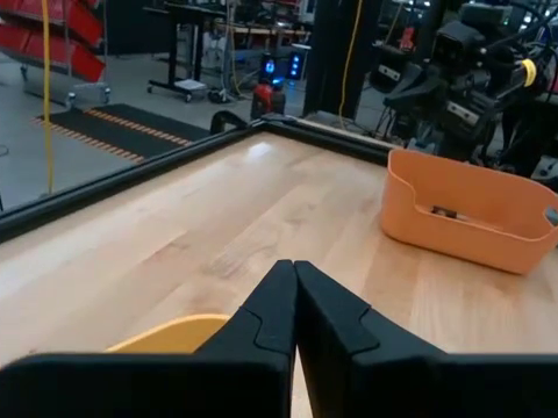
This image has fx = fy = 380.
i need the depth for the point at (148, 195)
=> 472 millimeters
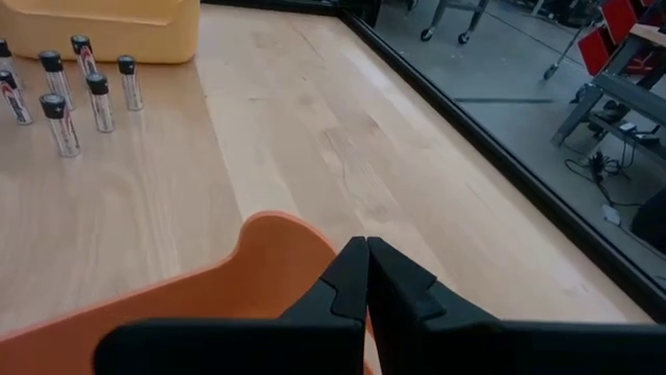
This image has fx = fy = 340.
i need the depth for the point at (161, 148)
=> 289 millimeters
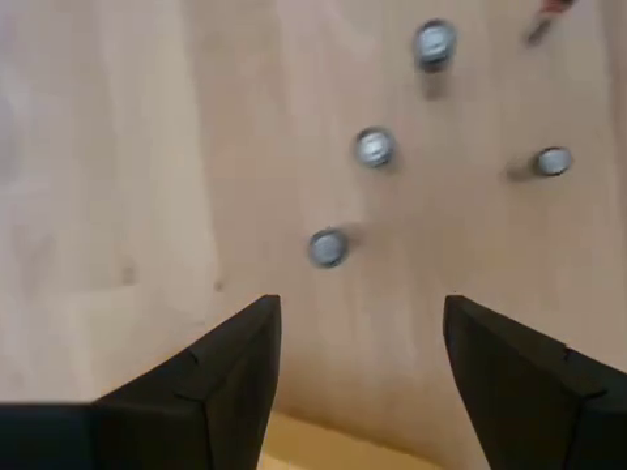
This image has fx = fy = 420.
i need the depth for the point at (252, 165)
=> 220 millimeters
